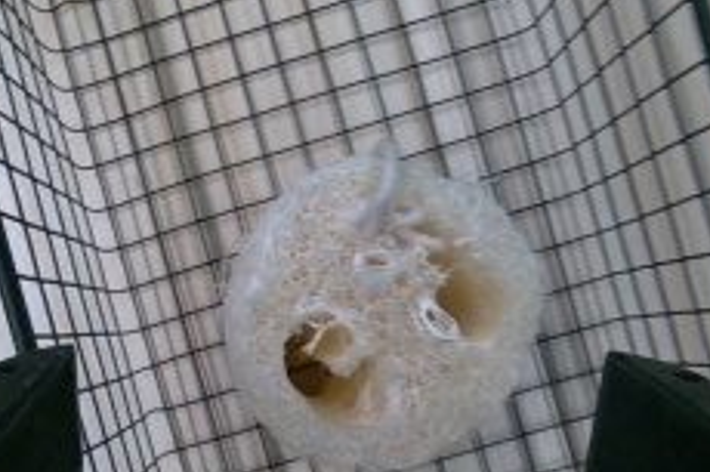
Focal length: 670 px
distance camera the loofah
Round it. 5 inches.
